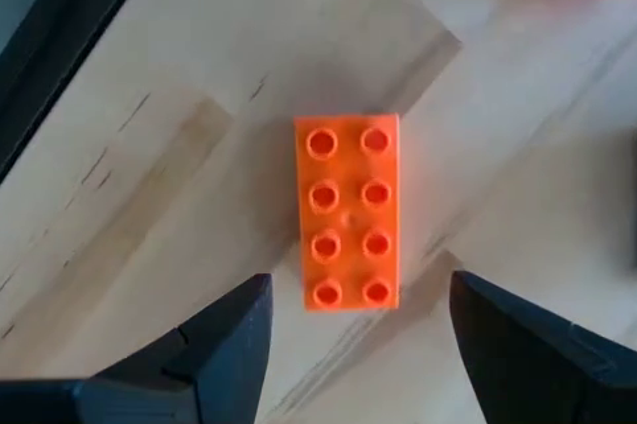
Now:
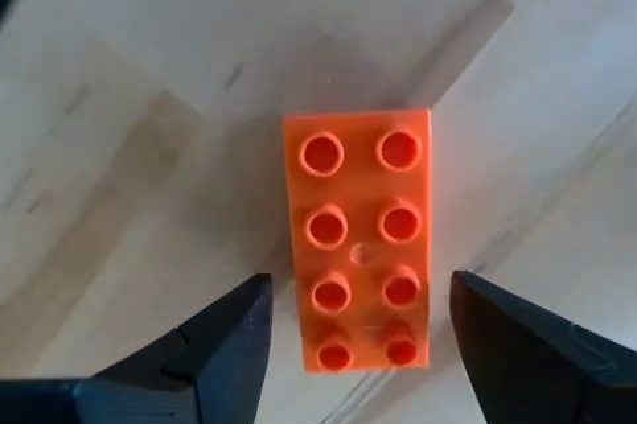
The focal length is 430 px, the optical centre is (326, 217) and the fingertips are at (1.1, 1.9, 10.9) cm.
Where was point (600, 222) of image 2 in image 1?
[531, 205]
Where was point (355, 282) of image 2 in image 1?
[344, 238]
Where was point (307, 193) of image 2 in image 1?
[310, 171]
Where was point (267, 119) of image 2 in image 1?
[281, 120]
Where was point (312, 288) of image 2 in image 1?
[312, 241]
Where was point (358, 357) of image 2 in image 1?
[345, 296]
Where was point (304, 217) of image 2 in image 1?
[308, 188]
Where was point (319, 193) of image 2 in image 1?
[319, 171]
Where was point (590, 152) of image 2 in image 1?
[522, 151]
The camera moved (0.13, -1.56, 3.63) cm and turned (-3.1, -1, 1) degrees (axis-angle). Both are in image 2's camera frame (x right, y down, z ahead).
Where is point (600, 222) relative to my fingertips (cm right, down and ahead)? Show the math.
Match in image 1: (531, 205)
Lens distortion: small
Corrected for the turn = (531, 205) rotated by (3.1, 1, -1) degrees = (541, 178)
Disparity in x = 541 − 600 = -59 px
Pixels from centre = 541 − 326 = 215 px
Depth = (focal length × move right − pixels from centre × move ahead) ÷ disparity = (430 × 0.13 − 215 × 3.63) ÷ (-59) = (55.9 − 780.45) ÷ (-59) = -724.55 ÷ (-59) = 12.3 cm
Right of the camera = (x − centre x) × depth ÷ focal length = (600 − 326) × 12.3 ÷ 430 = 7.8 cm
Down from the camera = (y − centre y) × depth ÷ focal length = (222 − 217) × 12.3 ÷ 430 = 0.1 cm
From the fingertips = (right, down, depth) − fingertips = (7.8, 0.1, 12.3) − (1.1, 1.9, 10.9) = (6.7, -1.8, 1.4) cm
Between the fingers? no
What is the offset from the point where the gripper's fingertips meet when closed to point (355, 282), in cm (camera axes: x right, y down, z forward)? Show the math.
Match in image 1: (344, 238)
Lens distortion: small
Corrected for the turn = (344, 238) rotated by (3.1, 1, -1) degrees = (352, 214)
Disparity in y = 214 − 282 = -68 px
Pixels from centre = 214 − 217 = -3 px
Depth = (focal length × move down − pixels from centre × move ahead) ÷ disparity = (430 × (-1.56) − (-3) × 3.63) ÷ (-68) = (-670.8 − (-10.89)) ÷ (-68) = -659.91 ÷ (-68) = 9.7 cm
Right of the camera = (x − centre x) × depth ÷ focal length = (355 − 326) × 9.7 ÷ 430 = 0.7 cm
Down from the camera = (y − centre y) × depth ÷ focal length = (282 − 217) × 9.7 ÷ 430 = 1.5 cm
From the fingertips = (right, down, depth) − fingertips = (0.7, 1.5, 9.7) − (1.1, 1.9, 10.9) = (-0.4, -0.4, -1.2) cm
Between the fingers? yes
